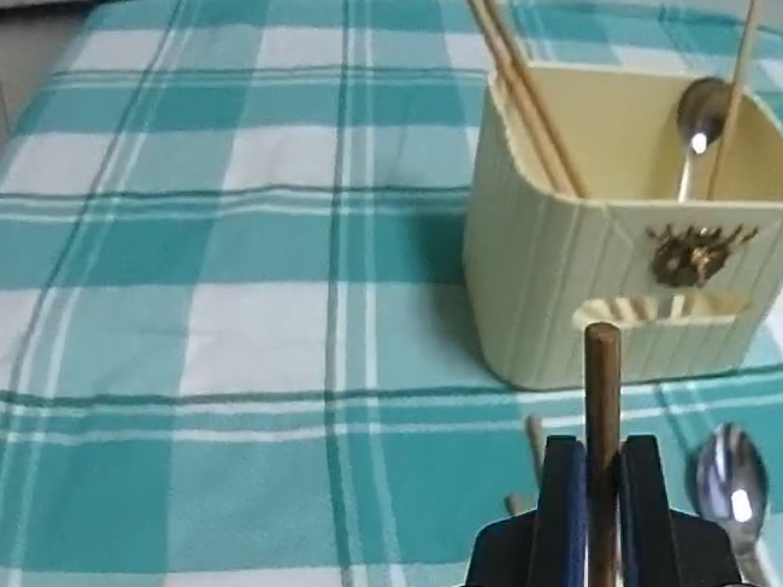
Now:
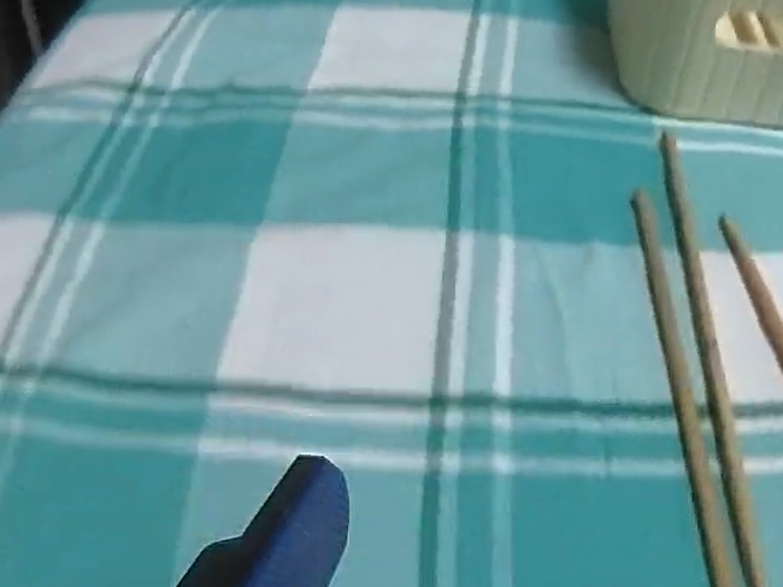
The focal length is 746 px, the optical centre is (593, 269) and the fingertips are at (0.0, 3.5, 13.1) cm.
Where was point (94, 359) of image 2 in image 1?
out of view
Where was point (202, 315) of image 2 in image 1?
out of view
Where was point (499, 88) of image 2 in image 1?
[365, 381]
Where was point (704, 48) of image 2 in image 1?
[563, 332]
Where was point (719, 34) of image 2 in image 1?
[577, 320]
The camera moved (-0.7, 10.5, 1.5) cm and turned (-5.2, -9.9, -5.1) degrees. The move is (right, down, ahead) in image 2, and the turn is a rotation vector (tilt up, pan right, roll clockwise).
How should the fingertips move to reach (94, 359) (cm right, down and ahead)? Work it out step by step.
Match in image 1: out of view, so can't triangulate
Depth by eye ≈ 22.3 cm
Right of the camera ≈ -17.9 cm
Down from the camera ≈ 3.3 cm
Offset = (right, down, depth) − fingertips = (-17.9, 3.3, 22.3) − (0.0, 3.5, 13.1) = (-17.9, -0.2, 9.2) cm
Between the fingers? no
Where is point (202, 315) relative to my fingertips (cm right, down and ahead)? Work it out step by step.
Match in image 1: out of view, so can't triangulate
Depth by eye ≈ 24.5 cm
Right of the camera ≈ -14.2 cm
Down from the camera ≈ 1.7 cm
Offset = (right, down, depth) − fingertips = (-14.2, 1.7, 24.5) − (0.0, 3.5, 13.1) = (-14.2, -1.8, 11.4) cm
Between the fingers? no
